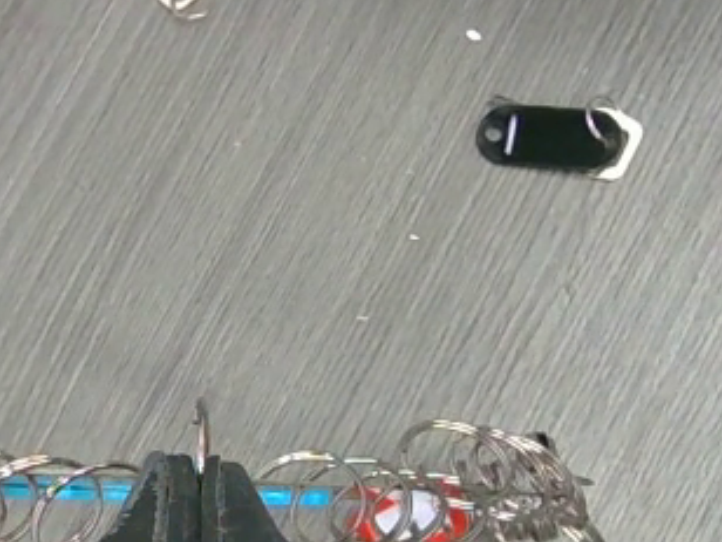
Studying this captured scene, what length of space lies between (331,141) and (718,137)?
0.132 metres

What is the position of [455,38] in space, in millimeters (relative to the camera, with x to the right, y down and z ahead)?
(34, -85, 359)

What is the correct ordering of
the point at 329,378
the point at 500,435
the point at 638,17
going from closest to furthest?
the point at 500,435 → the point at 329,378 → the point at 638,17

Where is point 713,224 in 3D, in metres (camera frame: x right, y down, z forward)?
(0.116, -0.014, 0.330)

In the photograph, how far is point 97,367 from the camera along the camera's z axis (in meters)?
0.339

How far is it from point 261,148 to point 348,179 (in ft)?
0.119

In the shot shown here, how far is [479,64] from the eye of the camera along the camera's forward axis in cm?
35.6

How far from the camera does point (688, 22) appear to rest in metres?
0.351

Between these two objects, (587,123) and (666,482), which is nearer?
(666,482)

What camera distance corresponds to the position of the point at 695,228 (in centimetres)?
33.0

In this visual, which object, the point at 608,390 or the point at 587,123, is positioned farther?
the point at 587,123

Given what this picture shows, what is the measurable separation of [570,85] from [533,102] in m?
0.014

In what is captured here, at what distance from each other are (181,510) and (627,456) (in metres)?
0.231

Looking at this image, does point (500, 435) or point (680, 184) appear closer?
point (500, 435)

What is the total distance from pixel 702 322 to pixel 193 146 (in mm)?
192

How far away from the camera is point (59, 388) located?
33.8cm

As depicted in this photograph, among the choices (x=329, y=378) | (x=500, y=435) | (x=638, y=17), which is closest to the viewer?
(x=500, y=435)

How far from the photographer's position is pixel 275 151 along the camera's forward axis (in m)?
0.355

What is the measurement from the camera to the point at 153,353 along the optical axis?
1.110ft

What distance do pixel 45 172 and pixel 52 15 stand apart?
71 millimetres

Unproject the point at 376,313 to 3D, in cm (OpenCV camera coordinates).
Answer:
(0.5, 1.5, 33.3)

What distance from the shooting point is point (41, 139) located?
36.9 cm

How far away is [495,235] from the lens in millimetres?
337
